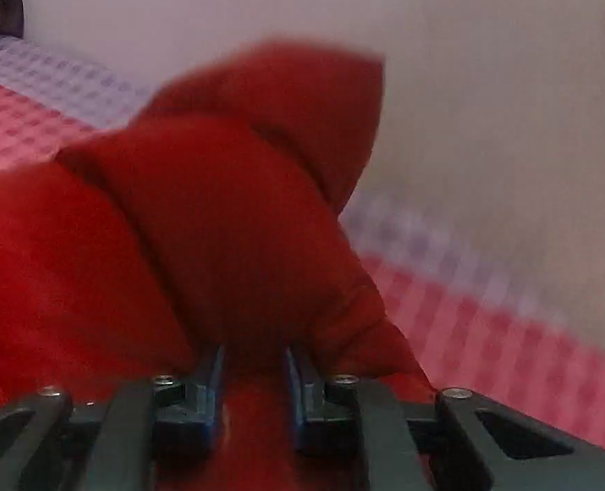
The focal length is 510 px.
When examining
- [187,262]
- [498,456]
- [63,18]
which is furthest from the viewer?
[63,18]

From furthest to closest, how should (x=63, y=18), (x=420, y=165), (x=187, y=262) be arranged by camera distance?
(x=63, y=18) > (x=420, y=165) > (x=187, y=262)

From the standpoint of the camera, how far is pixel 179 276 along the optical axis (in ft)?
0.44

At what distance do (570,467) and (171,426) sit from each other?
0.07m

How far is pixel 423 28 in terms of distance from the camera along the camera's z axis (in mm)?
287

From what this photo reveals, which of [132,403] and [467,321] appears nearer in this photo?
[132,403]

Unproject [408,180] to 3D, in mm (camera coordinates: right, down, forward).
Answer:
(69, -42, 328)

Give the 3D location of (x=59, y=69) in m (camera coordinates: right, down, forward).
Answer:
(-0.249, -0.182, 0.466)

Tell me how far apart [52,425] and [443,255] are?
280 millimetres

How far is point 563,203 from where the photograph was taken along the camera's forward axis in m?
0.28

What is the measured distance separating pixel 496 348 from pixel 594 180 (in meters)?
0.11

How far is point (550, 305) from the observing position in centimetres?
29.8

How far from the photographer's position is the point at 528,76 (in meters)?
0.26

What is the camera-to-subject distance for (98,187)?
0.14m

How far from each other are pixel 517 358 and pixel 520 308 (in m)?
0.04

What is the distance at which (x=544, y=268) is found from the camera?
29.4 centimetres

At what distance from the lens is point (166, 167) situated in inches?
5.50

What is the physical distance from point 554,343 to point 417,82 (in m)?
0.18

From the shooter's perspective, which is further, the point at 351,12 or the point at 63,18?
the point at 63,18

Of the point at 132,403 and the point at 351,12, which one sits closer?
the point at 132,403

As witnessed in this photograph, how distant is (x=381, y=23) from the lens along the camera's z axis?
0.982ft

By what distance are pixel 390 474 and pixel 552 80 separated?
26.5cm

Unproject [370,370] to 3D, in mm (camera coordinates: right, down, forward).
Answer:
(18, 33, 131)
